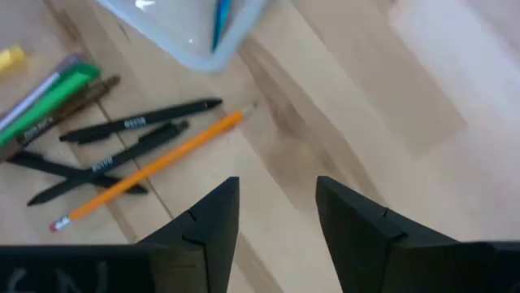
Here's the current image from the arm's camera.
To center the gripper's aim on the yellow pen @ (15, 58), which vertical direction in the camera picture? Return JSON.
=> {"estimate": "up"}
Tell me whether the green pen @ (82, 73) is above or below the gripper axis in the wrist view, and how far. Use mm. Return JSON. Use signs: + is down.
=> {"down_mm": -35}
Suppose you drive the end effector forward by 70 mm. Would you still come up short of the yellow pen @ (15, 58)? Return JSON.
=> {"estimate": true}
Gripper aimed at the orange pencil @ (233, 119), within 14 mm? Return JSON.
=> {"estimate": false}
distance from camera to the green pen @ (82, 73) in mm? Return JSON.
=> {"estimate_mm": 218}
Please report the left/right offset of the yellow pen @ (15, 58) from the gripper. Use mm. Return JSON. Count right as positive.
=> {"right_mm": -223}
